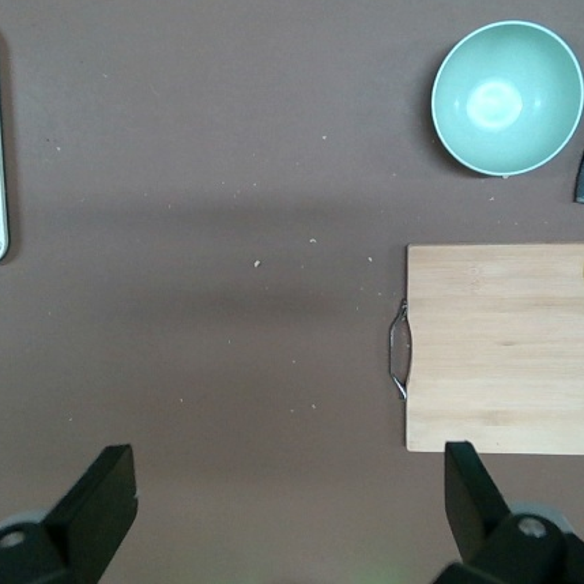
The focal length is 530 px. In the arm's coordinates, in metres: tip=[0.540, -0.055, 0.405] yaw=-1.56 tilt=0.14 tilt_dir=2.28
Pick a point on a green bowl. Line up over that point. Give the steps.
Green bowl: at (508, 87)
Spot straight below the gripper: (352, 237)
Offset right in the image ≈ 0.151 m
Offset up in the image ≈ 0.147 m
Image right, in the arm's axes = (cos(yaw), sin(yaw)) = (cos(-1.56), sin(-1.56)) = (0.011, -1.000)
Image up, in the arm's axes = (-sin(yaw), cos(yaw)) = (1.000, 0.011)
Move = offset right × image right + offset up × image up = 0.151 × (0.011, -1.000) + 0.147 × (1.000, 0.011) = (0.149, -0.149) m
Goal = tip + move = (0.540, -0.055) + (0.149, -0.149) = (0.689, -0.204) m
Distance to move = √(0.149² + (-0.149)²) = 0.211 m
Already lined up (within 0.02 m)? 0.211 ≥ 0.02, so no
